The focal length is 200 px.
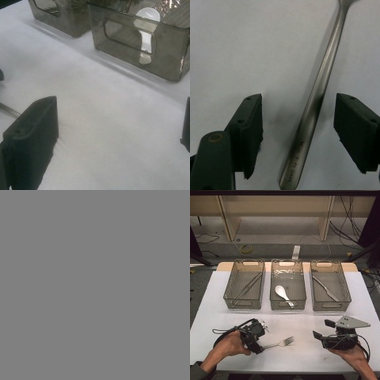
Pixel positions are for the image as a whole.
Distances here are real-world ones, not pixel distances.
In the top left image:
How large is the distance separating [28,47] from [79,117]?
19.9cm

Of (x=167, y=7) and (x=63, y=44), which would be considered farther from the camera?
(x=167, y=7)

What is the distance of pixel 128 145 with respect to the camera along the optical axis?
8.03 inches

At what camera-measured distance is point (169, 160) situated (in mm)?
188

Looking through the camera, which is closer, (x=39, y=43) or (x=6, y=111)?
(x=6, y=111)

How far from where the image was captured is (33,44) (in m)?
0.369

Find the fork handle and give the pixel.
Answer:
(2, 105)

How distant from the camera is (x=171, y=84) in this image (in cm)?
25.4

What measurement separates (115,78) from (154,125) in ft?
0.296

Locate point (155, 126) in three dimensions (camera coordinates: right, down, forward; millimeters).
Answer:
(66, 34, 215)

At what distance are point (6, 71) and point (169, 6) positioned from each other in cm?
33.4

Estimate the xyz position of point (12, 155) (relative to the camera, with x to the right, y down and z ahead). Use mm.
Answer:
(-27, 20, 67)

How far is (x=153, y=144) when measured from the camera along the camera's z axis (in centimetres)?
20.1

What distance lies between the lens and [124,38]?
266mm

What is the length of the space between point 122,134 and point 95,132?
3.0cm

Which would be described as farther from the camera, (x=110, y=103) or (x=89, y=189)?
(x=110, y=103)

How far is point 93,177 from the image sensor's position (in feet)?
0.612

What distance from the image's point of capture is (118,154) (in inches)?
7.82
